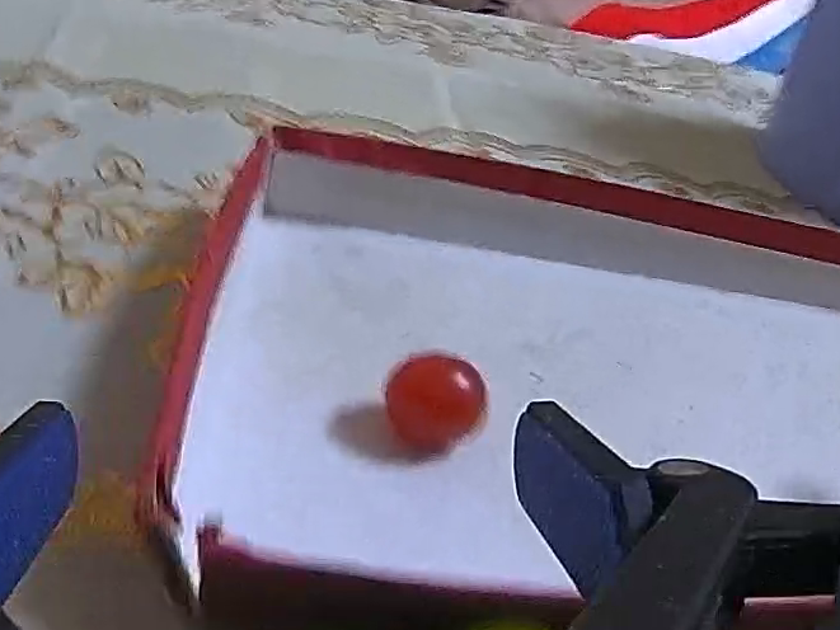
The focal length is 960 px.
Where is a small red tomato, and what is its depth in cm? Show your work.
Location: (436, 398)
Edges: (391, 428), (475, 369)
Apparent size = √((475 - 391)² + (428 - 369)²) = 103 px
True size ≈ 2.8 cm
Depth = focal length · true size / apparent size = 960 · 2.8 / 103 = 26.1 cm
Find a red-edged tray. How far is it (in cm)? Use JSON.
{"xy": [775, 352], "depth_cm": 32.5}
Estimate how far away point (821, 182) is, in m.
0.47
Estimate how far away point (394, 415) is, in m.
0.25
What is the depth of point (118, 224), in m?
0.33
